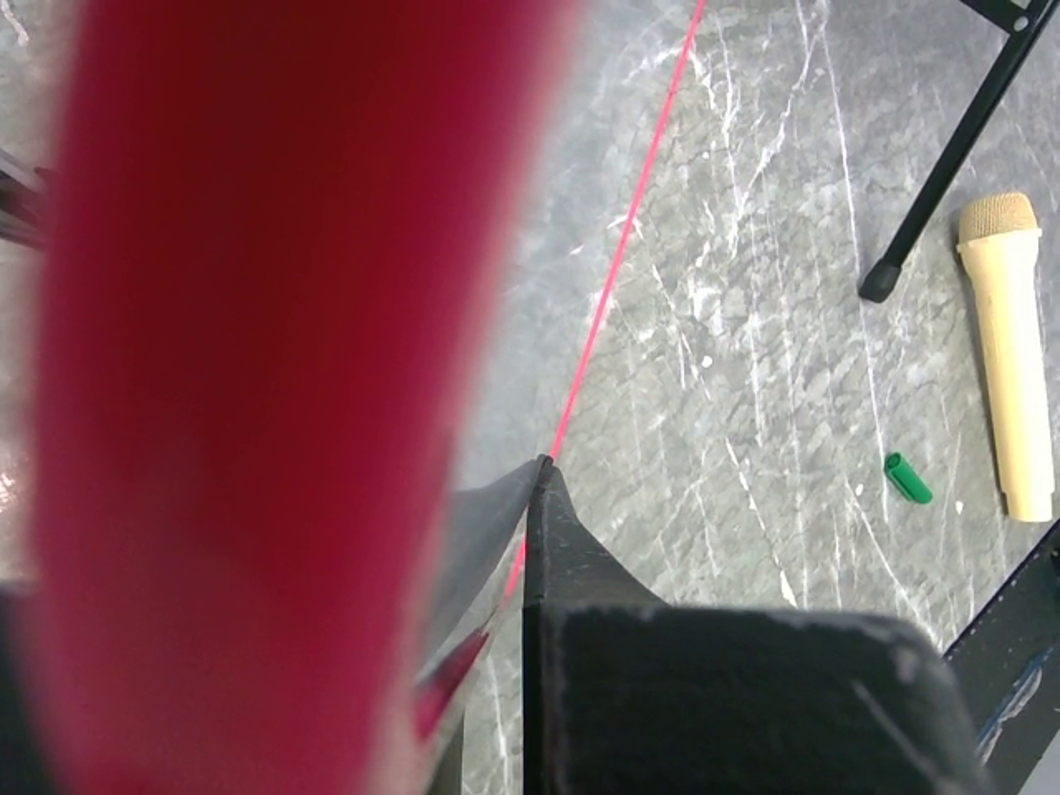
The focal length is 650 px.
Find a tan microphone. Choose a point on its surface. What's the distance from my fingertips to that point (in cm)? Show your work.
Where the fingertips would meet: pixel (501, 478), depth ~ 14.9 cm
Tan microphone: pixel (999, 236), depth ~ 44.2 cm
Ahead = object depth - fingertip depth = 44.2 - 14.9 = 29.3 cm
Right of the fingertips ~ 33.1 cm
Down from the fingertips ~ -13.2 cm
Straight-line distance = sqrt(ahead**2 + right**2 + down**2) = sqrt(29.3**2 + 33.1**2 + (-13.2)**2) = 46.1 cm
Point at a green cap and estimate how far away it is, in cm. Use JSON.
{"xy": [900, 472], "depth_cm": 41.6}
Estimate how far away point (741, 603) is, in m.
0.354
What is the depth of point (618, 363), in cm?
33.2
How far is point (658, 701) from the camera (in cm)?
3.2
